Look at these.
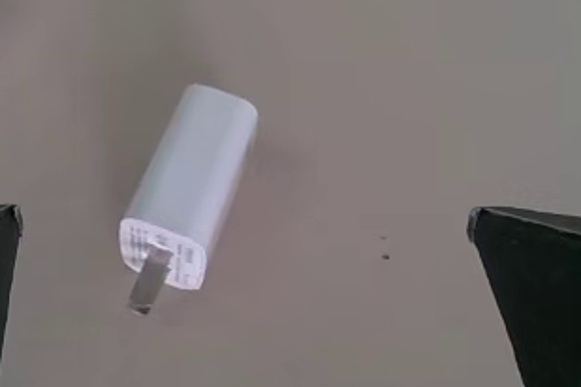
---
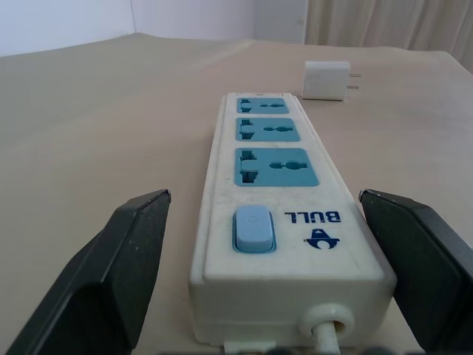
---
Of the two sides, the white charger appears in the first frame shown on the left.
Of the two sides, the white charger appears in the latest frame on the right.
